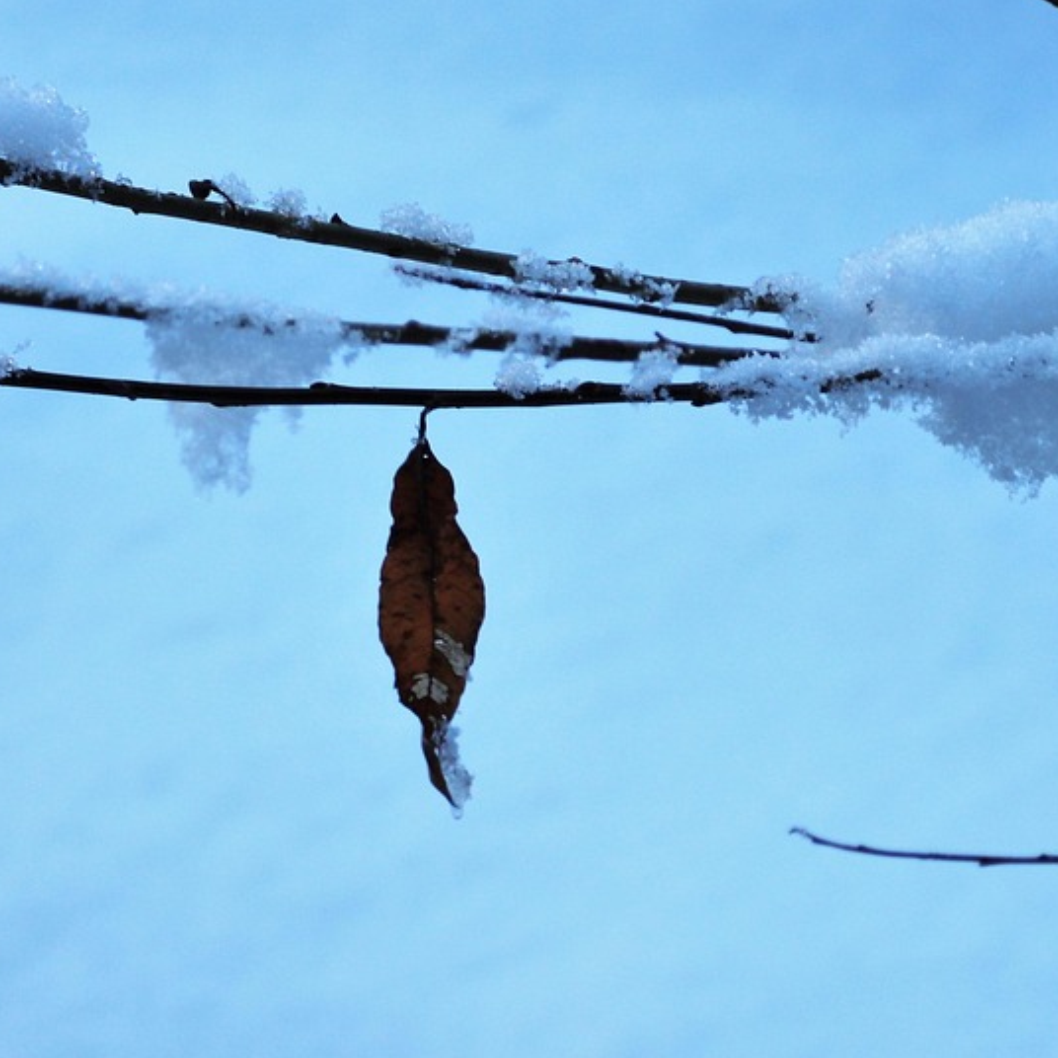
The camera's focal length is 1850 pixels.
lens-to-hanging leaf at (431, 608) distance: 12.2 inches
